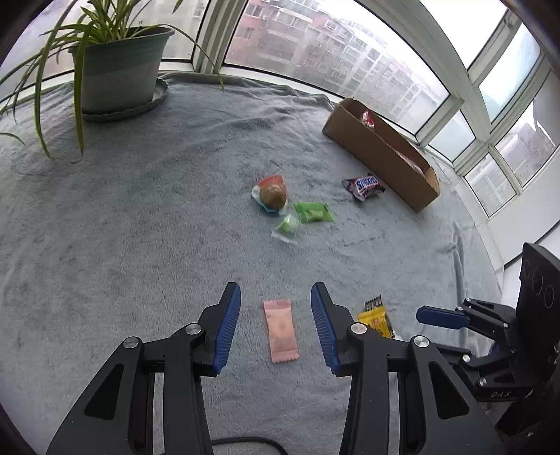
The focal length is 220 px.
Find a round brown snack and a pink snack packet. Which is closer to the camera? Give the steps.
Round brown snack: pixel (273, 195), depth ≈ 20.3 cm
Pink snack packet: pixel (277, 310), depth ≈ 15.8 cm
Depths: 15.8 < 20.3
Closer to the camera: pink snack packet
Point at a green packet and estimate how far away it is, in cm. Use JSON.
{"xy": [310, 212], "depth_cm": 22.5}
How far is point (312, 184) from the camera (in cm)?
25.9
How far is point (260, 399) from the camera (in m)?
0.118
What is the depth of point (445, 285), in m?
0.278
